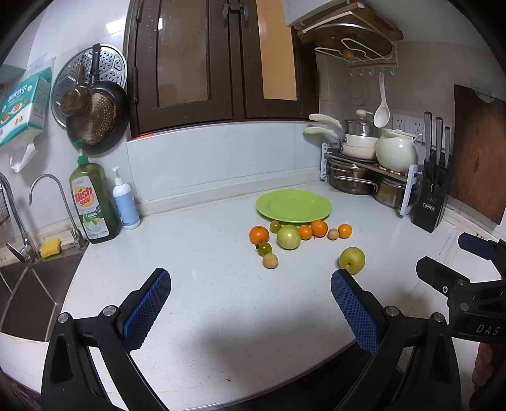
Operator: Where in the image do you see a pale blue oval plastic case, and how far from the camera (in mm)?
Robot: no pale blue oval plastic case in view
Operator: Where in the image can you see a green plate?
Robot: <293, 207>
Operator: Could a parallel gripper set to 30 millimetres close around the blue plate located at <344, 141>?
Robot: can't see any blue plate
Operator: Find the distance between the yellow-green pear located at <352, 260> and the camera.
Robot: approx. 292 millimetres
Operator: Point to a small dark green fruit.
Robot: <264, 248>
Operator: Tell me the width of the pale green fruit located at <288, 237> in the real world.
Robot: approx. 48 millimetres
